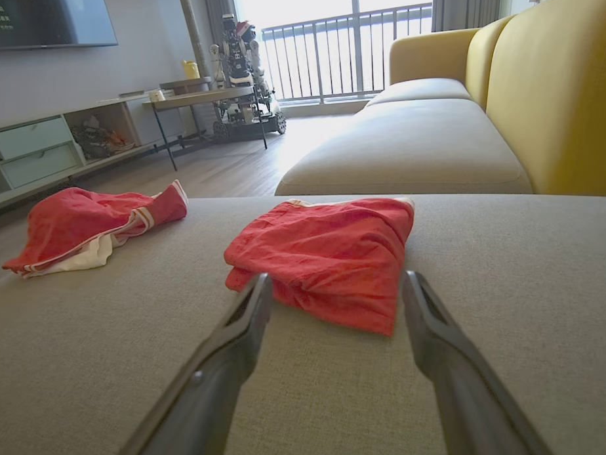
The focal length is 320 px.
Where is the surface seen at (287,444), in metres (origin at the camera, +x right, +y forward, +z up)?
(-0.009, 0.194, -0.129)

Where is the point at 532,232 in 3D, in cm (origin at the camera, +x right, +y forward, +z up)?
(24.2, 32.3, -0.5)

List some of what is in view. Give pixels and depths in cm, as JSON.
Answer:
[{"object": "television", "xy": [10, 18], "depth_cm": 193.0}]

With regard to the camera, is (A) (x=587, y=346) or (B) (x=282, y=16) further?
(B) (x=282, y=16)

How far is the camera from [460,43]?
213.3cm

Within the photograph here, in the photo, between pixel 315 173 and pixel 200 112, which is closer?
pixel 315 173

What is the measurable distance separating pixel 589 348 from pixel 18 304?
54.1cm

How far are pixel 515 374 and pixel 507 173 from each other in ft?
1.718

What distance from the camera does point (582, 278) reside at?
25.0 cm

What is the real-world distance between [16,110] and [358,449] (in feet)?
8.941

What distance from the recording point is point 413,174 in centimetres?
65.6

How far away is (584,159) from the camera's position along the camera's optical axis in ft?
1.595

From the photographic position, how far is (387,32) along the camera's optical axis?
126.42 inches

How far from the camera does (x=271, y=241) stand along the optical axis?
0.296m

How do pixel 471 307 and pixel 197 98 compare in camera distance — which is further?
pixel 197 98

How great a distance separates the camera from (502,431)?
0.054 meters

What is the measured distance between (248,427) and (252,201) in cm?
36.2

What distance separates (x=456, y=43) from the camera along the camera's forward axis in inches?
84.64
